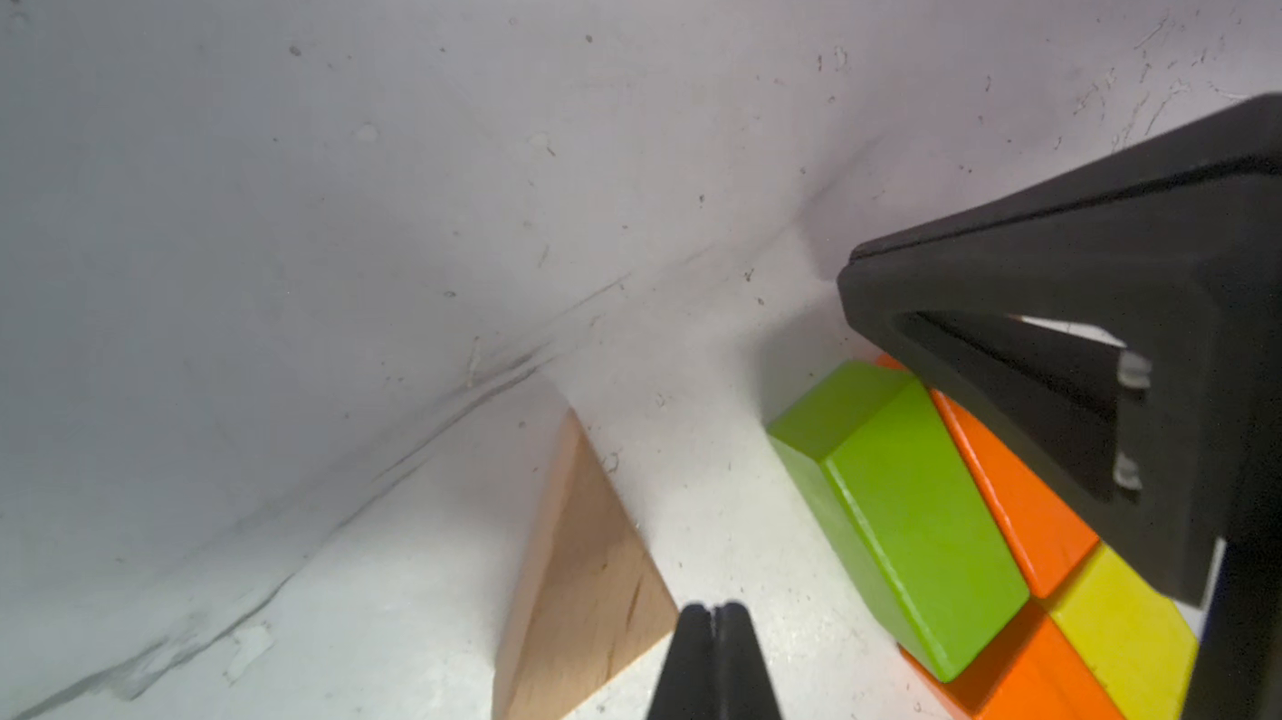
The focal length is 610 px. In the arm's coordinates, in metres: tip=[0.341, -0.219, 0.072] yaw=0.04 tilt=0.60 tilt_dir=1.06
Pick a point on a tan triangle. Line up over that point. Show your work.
Tan triangle: pixel (581, 584)
Where the gripper would land: (644, 530)
Error right in the picture ~ -0.018 m
Error up in the picture ~ 0.002 m
Picture right, in the arm's axes = (cos(yaw), sin(yaw)) = (cos(0.04), sin(0.04)) = (0.999, 0.040)
Picture up, in the arm's axes = (-sin(yaw), cos(yaw)) = (-0.040, 0.999)
Move = error right * picture right + error up * picture up = -0.018 * (0.999, 0.040) + 0.002 * (-0.040, 0.999) = (-0.018, 0.001) m
Target = tip + move = (0.341, -0.219) + (-0.018, 0.001) = (0.323, -0.218) m
Distance to move = sqrt((-0.018)**2 + 0.001**2) = 0.018 m
Already lined up (within 0.02 m)? 0.018 < 0.02, so yes
